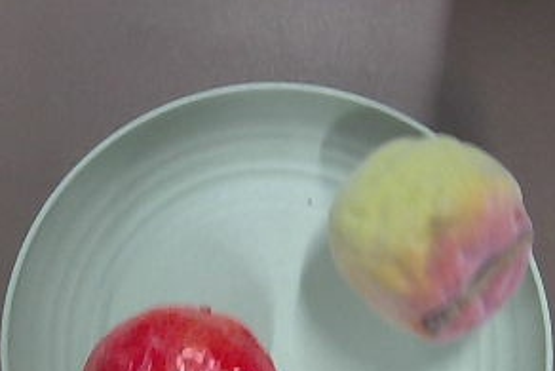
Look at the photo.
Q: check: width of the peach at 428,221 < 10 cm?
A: Yep.
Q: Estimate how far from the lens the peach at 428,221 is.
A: Approximately 33.6 cm.
